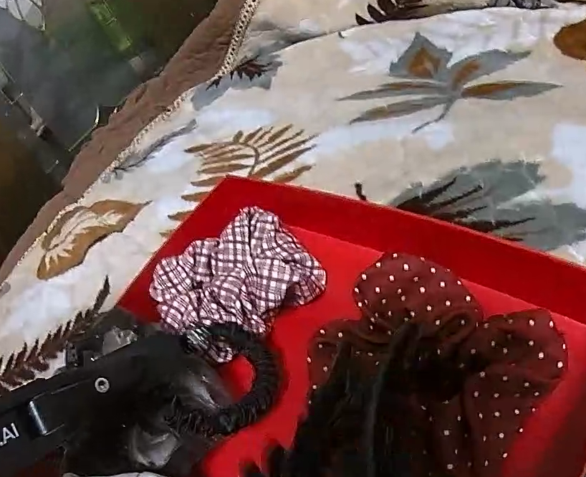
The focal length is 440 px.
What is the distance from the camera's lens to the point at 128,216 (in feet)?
1.233

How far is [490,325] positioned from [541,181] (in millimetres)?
125

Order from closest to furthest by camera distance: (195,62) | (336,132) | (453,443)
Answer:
(453,443) → (336,132) → (195,62)

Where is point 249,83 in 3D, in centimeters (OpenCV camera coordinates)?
(-5.2, -17.4, 47.0)

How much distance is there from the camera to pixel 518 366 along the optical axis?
12.4cm

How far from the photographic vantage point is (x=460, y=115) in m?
0.289

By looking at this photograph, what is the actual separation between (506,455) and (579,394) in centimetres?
4.5

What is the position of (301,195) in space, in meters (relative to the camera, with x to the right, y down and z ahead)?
(0.004, -0.023, 0.234)

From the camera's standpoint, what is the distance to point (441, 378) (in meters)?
0.133

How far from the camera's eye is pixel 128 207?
389 millimetres

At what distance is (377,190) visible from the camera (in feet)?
0.848

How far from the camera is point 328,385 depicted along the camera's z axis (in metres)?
0.131

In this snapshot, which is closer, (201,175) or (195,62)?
(201,175)

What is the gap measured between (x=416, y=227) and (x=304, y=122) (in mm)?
205

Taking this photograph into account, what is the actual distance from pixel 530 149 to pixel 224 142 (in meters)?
0.258

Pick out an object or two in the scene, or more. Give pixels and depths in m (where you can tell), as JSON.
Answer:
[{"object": "black hair tie", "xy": [249, 384]}, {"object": "leaf-print blanket", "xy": [521, 105], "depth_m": 0.275}]

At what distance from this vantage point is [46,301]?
0.357 metres

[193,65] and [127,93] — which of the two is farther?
[127,93]
